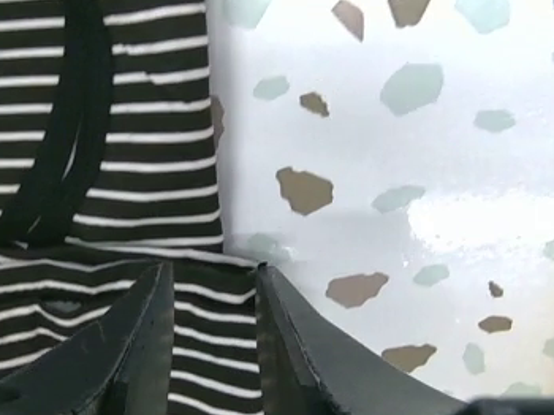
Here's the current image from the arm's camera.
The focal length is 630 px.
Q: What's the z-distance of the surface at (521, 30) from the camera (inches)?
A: Around 7.5 inches
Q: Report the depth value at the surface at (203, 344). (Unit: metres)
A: Around 0.219 metres
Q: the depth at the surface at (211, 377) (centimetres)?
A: Around 22.2 centimetres
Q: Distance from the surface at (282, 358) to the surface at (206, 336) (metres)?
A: Around 0.126 metres
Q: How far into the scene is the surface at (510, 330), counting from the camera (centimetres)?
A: Around 21.6 centimetres
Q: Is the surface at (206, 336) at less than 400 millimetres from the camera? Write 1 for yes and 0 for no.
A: 1
